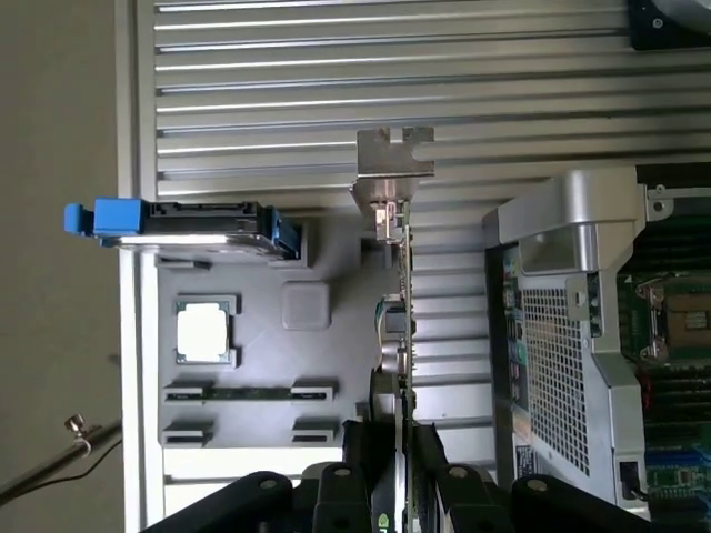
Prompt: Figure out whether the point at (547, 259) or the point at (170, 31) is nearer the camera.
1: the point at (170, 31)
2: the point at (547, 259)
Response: 2

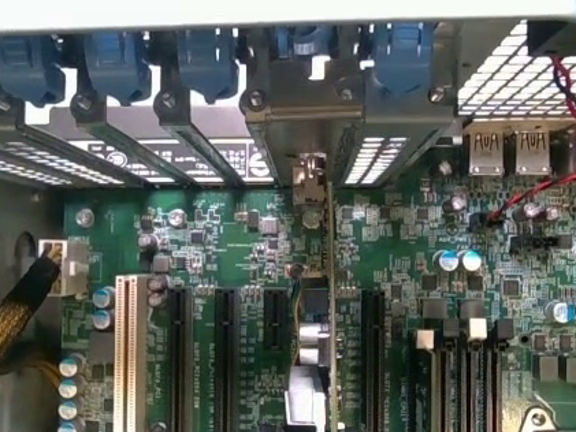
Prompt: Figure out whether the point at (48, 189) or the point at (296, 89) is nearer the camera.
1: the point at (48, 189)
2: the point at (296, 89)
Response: 2

